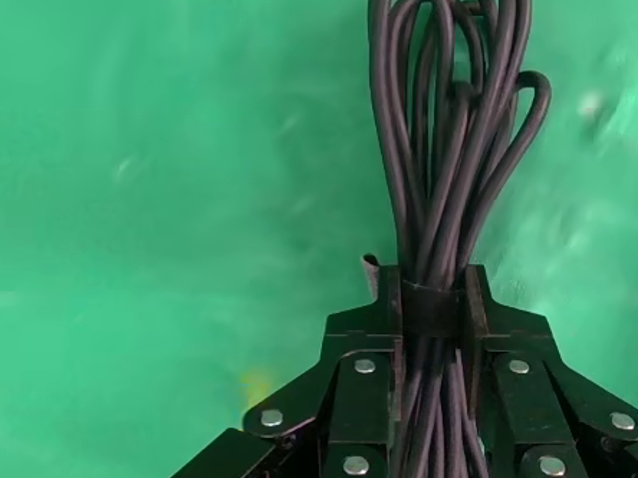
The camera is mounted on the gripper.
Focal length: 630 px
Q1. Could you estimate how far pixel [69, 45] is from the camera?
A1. 0.190 m

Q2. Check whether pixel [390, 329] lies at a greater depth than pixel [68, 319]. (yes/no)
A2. no

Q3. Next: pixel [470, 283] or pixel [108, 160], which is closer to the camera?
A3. pixel [470, 283]

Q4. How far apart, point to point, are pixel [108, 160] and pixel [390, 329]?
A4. 0.105 m

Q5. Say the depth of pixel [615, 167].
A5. 0.177 m

